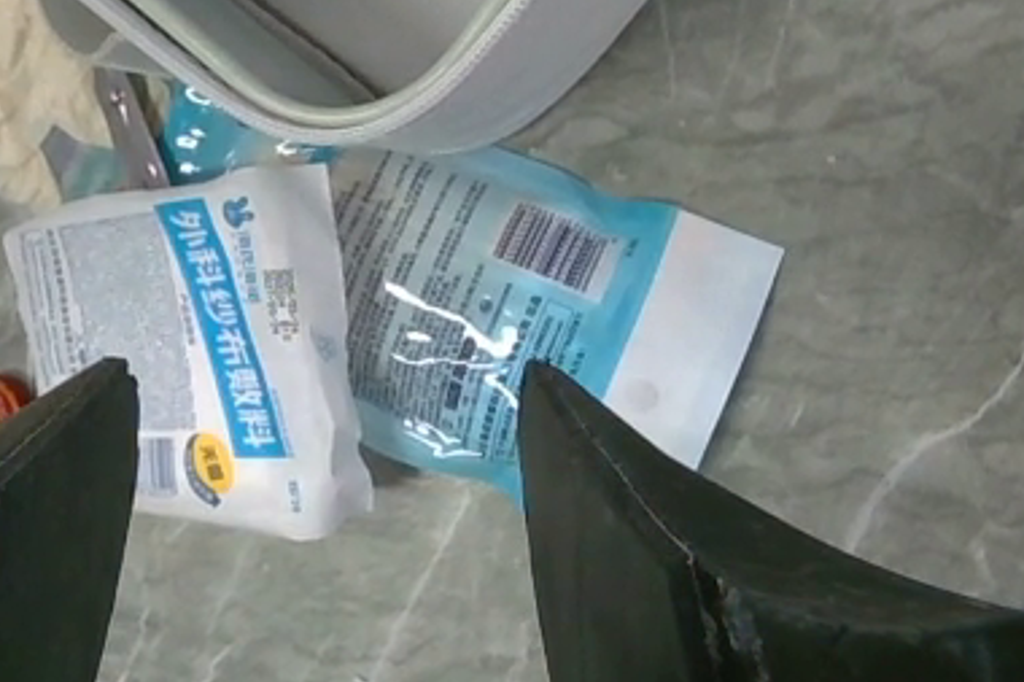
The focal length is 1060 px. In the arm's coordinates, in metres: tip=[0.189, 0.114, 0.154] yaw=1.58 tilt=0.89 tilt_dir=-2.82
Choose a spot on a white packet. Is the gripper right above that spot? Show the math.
White packet: pixel (208, 284)
Spot straight below the gripper: (533, 302)
Gap right in the picture ≈ -0.084 m
Gap up in the picture ≈ 0.004 m
Picture right, in the arm's axes = (cos(yaw), sin(yaw)) = (cos(1.58), sin(1.58)) = (-0.009, 1.000)
Picture up, in the arm's axes = (-sin(yaw), cos(yaw)) = (-1.000, -0.009)
Move = gap right × picture right + gap up × picture up = -0.084 × (-0.009, 1.000) + 0.004 × (-1.000, -0.009) = (-0.003, -0.084) m
Goal = tip + move = (0.189, 0.114) + (-0.003, -0.084) = (0.186, 0.030) m
Distance to move = √((-0.003)² + (-0.084)²) = 0.084 m
Lined up (within 0.02 m)? 0.084 ≥ 0.02, so no
